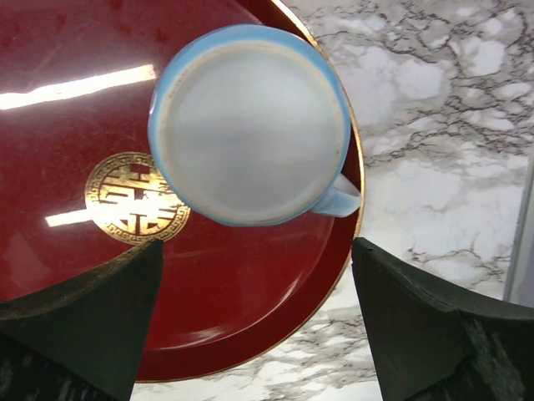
Input: Would you say the mug is farther from the viewer than the round gold emblem, or closer to the viewer?
Output: closer
Input: Compared with the mug, is the round gold emblem on the right or the left in the picture?
Output: left
Input: Left or right: which lateral move takes the gripper away from the red plate at <84, 194>?
Output: right
